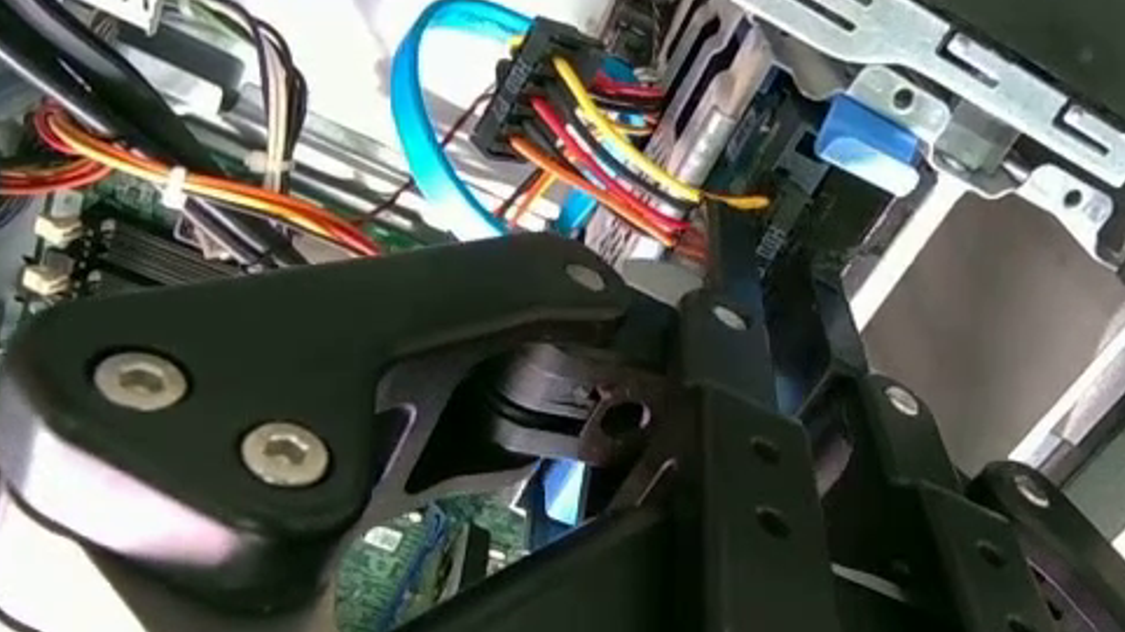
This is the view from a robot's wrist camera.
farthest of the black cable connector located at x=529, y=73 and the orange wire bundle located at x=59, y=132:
The orange wire bundle.
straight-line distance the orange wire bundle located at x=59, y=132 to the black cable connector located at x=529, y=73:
12.7 centimetres.
